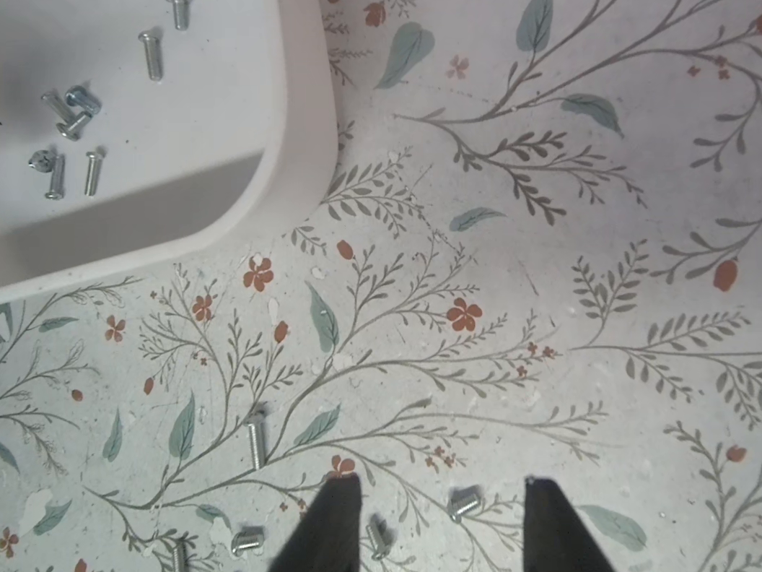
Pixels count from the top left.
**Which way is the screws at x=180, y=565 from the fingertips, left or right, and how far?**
Left 5 in

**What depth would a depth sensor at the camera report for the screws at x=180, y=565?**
9 in

